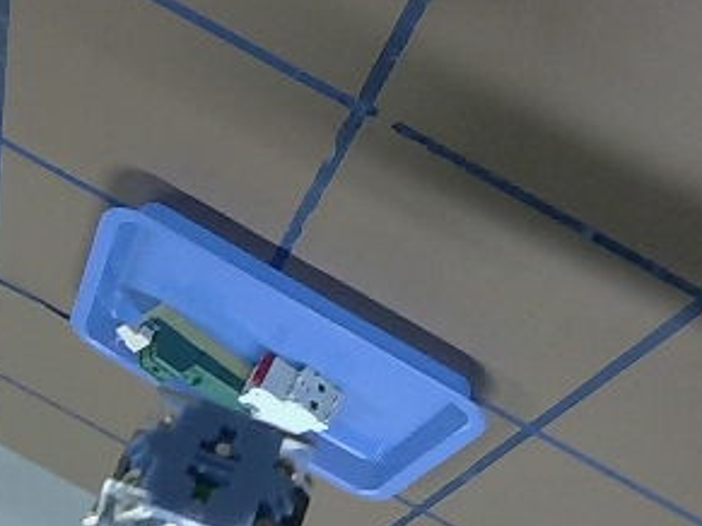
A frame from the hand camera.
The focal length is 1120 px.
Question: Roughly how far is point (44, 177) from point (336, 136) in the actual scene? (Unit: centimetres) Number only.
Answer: 29.3

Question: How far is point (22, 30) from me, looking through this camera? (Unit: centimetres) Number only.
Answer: 74.3

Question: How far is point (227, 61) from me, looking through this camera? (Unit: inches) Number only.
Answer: 27.1

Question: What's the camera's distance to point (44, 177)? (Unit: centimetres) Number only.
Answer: 87.9

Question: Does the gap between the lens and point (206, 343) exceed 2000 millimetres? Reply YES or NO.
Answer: NO

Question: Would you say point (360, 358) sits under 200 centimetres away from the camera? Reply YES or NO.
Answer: YES

